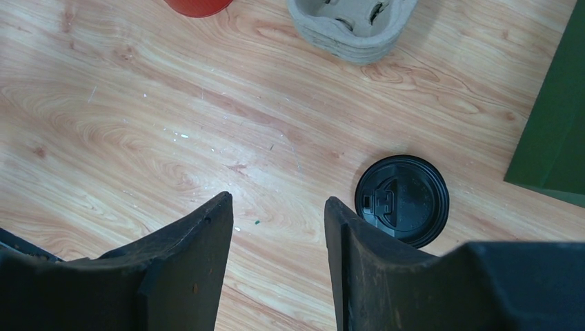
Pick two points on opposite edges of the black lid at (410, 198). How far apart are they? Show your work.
Real size ≈ 9.2 cm
Endpoints: (362, 175), (447, 217)
Apparent size = √((447 − 362)² + (217 − 175)²) = 95 px
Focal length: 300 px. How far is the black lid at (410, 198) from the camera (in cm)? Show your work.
Distance = focal length × real size ÷ apparent size = 300 × 9.2 ÷ 95 = 29.1 cm
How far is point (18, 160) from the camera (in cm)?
38.0
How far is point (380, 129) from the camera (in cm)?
32.1
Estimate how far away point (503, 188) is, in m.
0.307
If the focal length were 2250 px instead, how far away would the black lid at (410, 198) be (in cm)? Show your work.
Distance = focal length × real size ÷ apparent size = 2250 × 9.2 ÷ 95 = 217.9 cm
